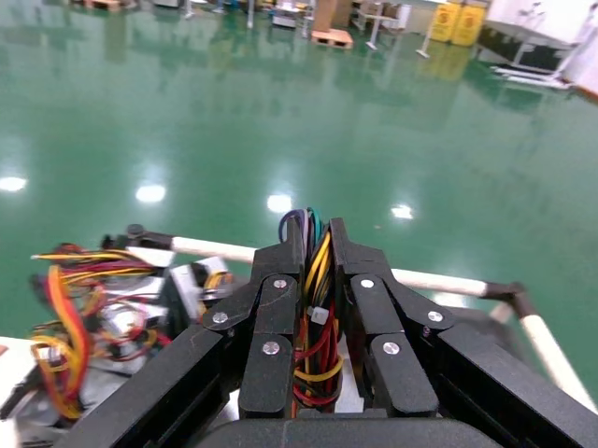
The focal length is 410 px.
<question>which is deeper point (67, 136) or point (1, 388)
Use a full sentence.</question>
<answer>Between point (1, 388) and point (67, 136), the one that lies farther from the camera is point (67, 136).</answer>
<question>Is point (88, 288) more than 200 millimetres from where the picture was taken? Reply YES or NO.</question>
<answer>YES.</answer>
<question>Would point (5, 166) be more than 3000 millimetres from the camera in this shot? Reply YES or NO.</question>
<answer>NO.</answer>
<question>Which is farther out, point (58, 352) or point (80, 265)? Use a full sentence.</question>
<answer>In terms of distance to the camera, between point (58, 352) and point (80, 265) the larger belongs to point (80, 265).</answer>
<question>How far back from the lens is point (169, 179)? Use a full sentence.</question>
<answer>In this image, the depth of point (169, 179) is roughly 2241 millimetres.</answer>
